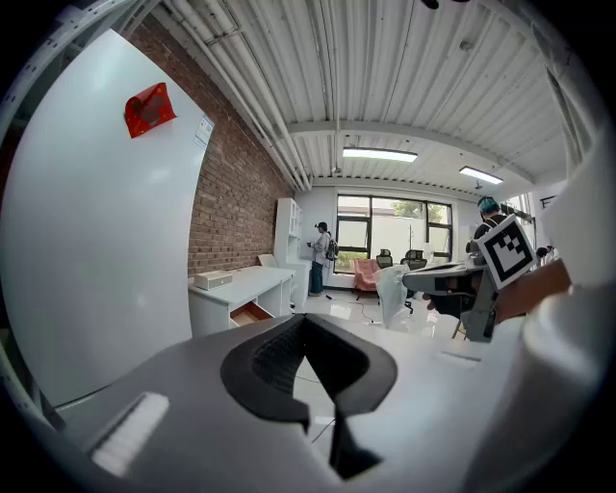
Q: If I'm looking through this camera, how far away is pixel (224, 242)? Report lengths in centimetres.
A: 139.5
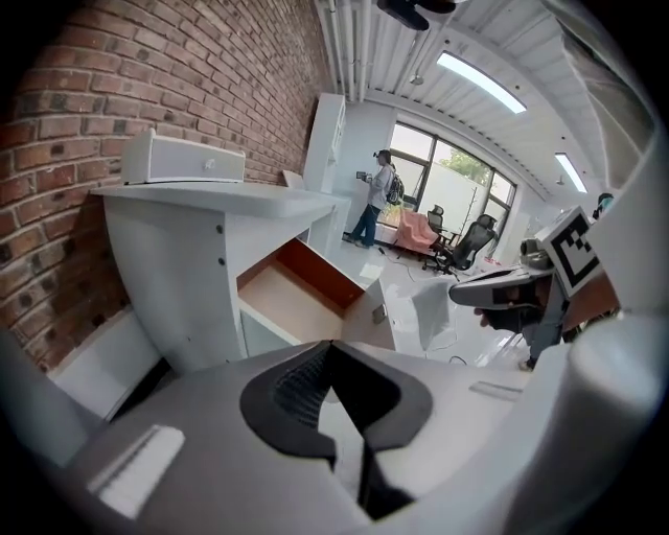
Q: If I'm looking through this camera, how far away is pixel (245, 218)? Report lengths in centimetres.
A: 14.2
